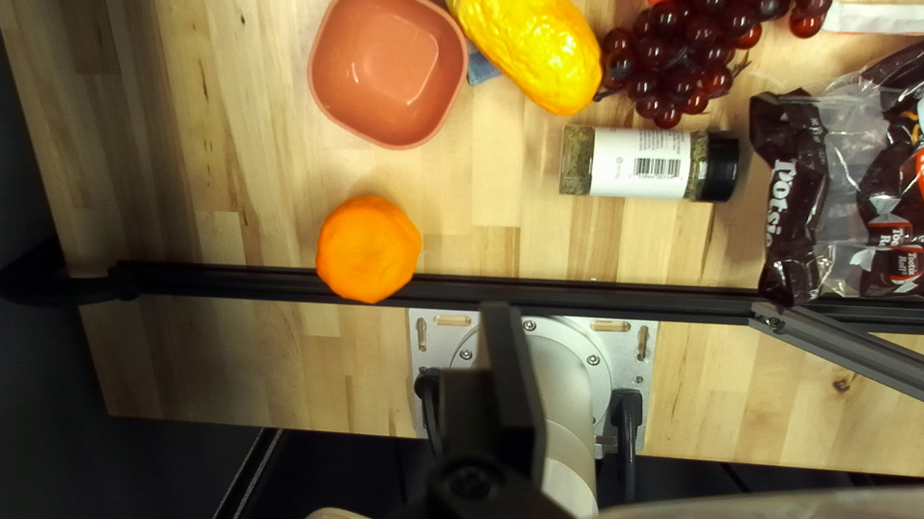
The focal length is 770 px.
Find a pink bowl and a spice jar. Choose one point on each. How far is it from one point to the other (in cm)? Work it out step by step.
Pink bowl: pixel (389, 59), depth: about 49.9 cm
Spice jar: pixel (622, 163), depth: about 47.4 cm
Gap in the image plane: about 16.1 cm
Depth gap = 49.9 - 47.4 = 2.5 cm
Distance = sqrt(gap in the image plane^2 + depth gap^2) = sqrt(16.1^2 + 2.5^2) = 16.3 cm
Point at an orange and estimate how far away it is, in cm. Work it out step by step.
Location: (370, 236)
Edges: (330, 286), (403, 213)
Size in the image = sqrt((403 - 330)^2 + (286 - 213)^2) = 103 px
True size: about 7.1 cm
Distance from the camera = focal length * true size / size in the image = 770 * 7.1 / 103 = 53.1 cm
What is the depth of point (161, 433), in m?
0.85
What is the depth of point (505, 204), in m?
0.55
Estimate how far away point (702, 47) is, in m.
0.44
